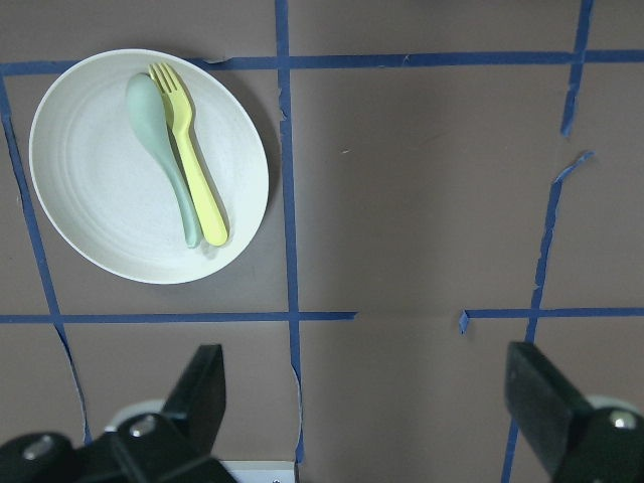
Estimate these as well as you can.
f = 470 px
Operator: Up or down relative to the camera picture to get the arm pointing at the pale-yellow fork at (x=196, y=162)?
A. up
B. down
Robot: A. up
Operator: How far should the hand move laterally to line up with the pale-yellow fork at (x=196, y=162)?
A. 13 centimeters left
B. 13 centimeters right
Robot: A. 13 centimeters left
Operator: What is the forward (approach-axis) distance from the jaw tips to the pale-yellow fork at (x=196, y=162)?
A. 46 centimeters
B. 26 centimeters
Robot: B. 26 centimeters
